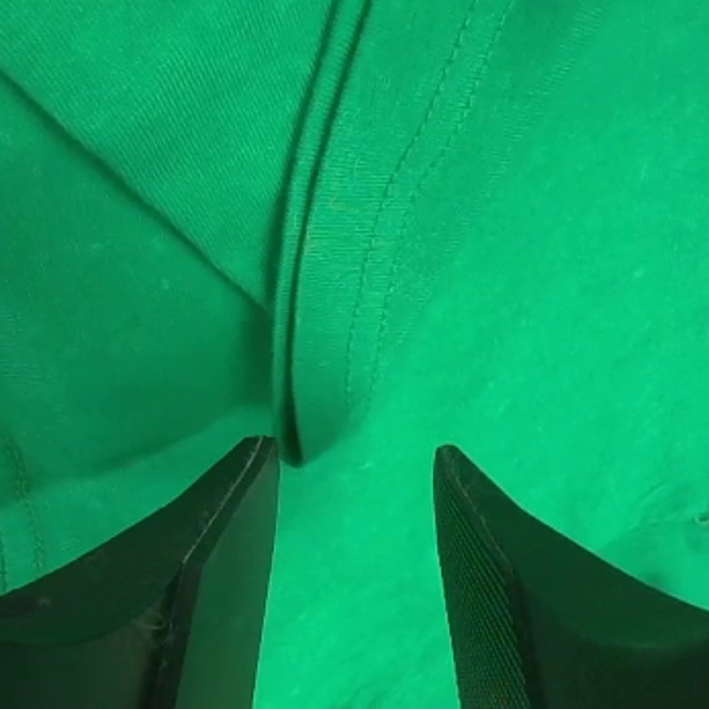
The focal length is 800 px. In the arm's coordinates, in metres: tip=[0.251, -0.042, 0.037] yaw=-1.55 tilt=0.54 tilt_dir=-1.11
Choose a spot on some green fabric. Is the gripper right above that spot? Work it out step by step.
Green fabric: pixel (597, 178)
Going straight down, the gripper lands at: (303, 398)
Offset right in the image: about 0.075 m
Offset up in the image: about 0.030 m
Image right, in the arm's axes = (cos(yaw), sin(yaw)) = (cos(-1.55), sin(-1.55)) = (0.021, -1.000)
Image up, in the arm's axes = (-sin(yaw), cos(yaw)) = (1.000, 0.021)
Move = offset right * image right + offset up * image up = 0.075 * (0.021, -1.000) + 0.030 * (1.000, 0.021) = (0.032, -0.074) m
Goal = tip + move = (0.251, -0.042) + (0.032, -0.074) = (0.283, -0.116) m
Length of the move = sqrt(0.032^2 + (-0.074)^2) = 0.081 m
Lined up (within 0.02 m)? 0.081 >= 0.02, so no
